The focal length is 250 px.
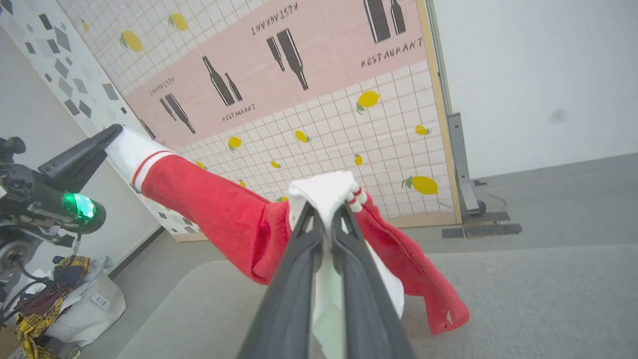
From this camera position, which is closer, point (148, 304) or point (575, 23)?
point (575, 23)

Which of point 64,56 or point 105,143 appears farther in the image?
point 64,56

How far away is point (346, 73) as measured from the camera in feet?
2.527

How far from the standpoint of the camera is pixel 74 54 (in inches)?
42.89

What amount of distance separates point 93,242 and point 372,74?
6.976 ft

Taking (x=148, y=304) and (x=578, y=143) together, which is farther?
(x=148, y=304)

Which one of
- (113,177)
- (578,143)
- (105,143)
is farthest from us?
(113,177)

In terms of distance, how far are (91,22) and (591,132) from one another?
1.926m

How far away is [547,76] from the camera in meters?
0.747

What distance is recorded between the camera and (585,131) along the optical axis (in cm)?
79.1

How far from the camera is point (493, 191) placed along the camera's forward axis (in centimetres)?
98.0

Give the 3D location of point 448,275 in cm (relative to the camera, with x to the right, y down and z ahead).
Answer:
(21.5, 16.2, 40.3)

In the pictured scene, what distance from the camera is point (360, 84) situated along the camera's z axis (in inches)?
30.53

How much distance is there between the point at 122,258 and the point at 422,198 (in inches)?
85.01

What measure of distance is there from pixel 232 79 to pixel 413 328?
92.2 cm

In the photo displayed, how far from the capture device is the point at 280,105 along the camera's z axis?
905 mm

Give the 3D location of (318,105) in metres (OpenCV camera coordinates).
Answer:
(0.003, -0.251, 0.861)

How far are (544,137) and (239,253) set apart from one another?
108.4cm

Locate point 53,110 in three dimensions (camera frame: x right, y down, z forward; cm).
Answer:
(-166.0, -42.5, 146.9)

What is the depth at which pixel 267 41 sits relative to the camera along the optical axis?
0.792 m

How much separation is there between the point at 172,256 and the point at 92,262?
0.441 meters

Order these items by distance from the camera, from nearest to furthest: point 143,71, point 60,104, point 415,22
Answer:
point 415,22, point 143,71, point 60,104

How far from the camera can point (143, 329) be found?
0.595 m
